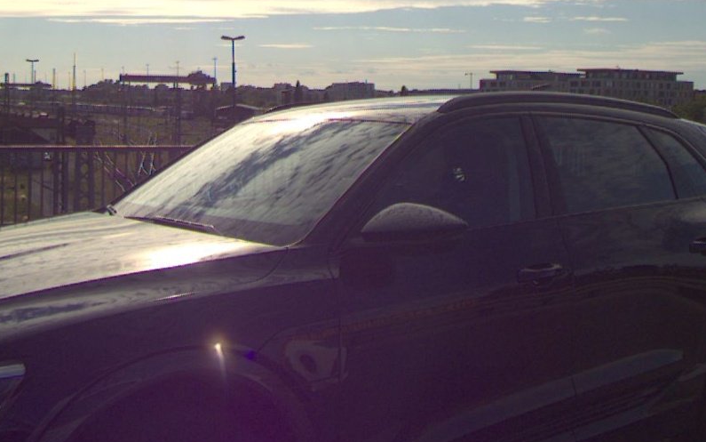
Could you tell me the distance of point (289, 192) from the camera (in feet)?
15.1

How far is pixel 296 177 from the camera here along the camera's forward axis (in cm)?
461

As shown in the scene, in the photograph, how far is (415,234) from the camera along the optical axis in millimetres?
2727

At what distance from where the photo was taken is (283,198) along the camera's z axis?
15.3 ft

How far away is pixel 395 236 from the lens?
2754 mm

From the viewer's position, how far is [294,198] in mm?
4549

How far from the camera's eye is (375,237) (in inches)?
108
